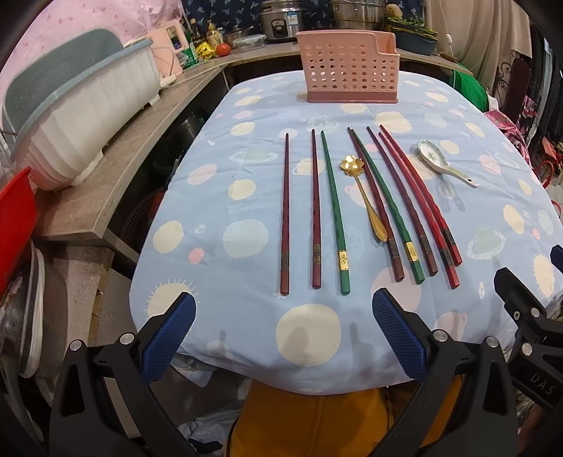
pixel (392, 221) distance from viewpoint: 7.9 inches
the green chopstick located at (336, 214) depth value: 8.4 inches
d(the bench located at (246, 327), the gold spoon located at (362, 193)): 7.1 inches
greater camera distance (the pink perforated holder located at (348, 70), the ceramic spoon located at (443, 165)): The pink perforated holder
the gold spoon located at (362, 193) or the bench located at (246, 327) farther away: The gold spoon
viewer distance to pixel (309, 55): 11.5 inches
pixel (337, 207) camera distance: 8.5 inches
